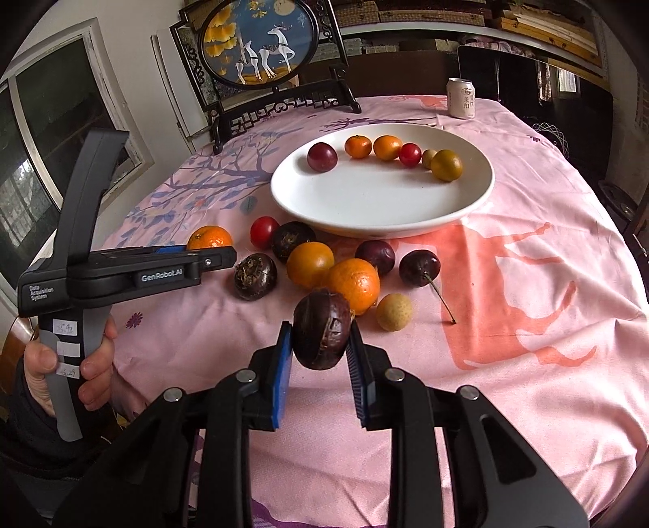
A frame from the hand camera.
Input: how much further is pixel [237, 345] than pixel [301, 347] from the cam
Output: 6.9 cm
Input: Compute the depth of pixel [304, 194] in camera coordinates.
Output: 28.5 cm
Input: camera to pixel [373, 248] distance pls
Output: 18.5 cm
Input: i need the depth for pixel [497, 292]
Output: 15.4 cm
Input: How far back from the lens is pixel [159, 310]?
Output: 22.2 cm
Input: I want to know how far pixel [301, 347] is from pixel [159, 310].
Output: 19.8 cm
Input: How far away from the viewer does pixel [281, 75] sit?
Output: 50.4 cm
